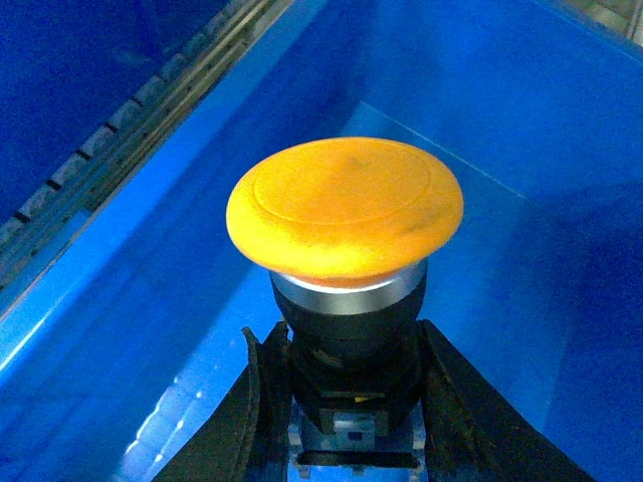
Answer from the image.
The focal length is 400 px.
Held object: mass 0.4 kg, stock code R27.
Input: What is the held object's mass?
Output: 0.4 kg
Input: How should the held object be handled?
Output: Grip its dark body firmly and keep it steady.
Input: depth of the spot at pixel (574, 163)
Measure in mm. Tell me briefly.
Output: 358 millimeters.
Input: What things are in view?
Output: A black object with a rounded orange-yellow top and a silver band, black gripper fingers, and a blue bin.
Input: Is the spot at pixel (399, 419) more in the foreground than the spot at pixel (548, 312)? Return a boolean.
Output: True
Input: What's the range from the camera to the spot at pixel (291, 223)? Measure in mm. Tell me briefly.
Output: Depth: 64 millimeters.
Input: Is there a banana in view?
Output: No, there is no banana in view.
